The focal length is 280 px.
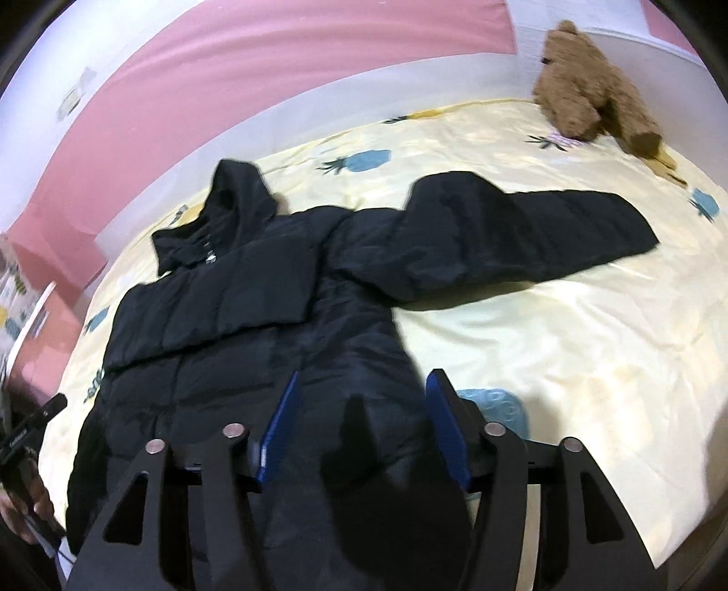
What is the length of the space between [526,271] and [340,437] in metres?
0.204

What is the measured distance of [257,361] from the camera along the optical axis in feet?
0.749

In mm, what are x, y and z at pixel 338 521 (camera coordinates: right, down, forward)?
(-13, 126, 124)

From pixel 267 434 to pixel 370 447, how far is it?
4.04 inches

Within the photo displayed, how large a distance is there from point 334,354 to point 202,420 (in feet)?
0.426

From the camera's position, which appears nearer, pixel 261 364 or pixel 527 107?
pixel 261 364

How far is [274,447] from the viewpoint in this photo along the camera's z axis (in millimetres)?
70

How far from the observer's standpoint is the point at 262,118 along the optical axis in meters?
0.627

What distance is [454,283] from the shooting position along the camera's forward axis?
0.212 m

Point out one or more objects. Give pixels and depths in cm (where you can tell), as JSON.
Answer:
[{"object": "yellow pineapple-print sheet", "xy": [568, 341], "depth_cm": 18.2}, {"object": "brown teddy bear", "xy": [586, 95]}]

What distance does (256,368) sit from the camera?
0.222 meters

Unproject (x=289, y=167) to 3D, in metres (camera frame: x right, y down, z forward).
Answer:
(-0.188, -0.352, 0.653)

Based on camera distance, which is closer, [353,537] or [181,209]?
[353,537]

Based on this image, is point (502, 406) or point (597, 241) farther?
point (597, 241)

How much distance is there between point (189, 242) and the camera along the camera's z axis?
1.343 feet

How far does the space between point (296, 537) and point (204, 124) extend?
91.3 cm

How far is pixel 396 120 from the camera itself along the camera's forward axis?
0.658m

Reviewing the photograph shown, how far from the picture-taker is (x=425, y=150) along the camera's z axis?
514 millimetres
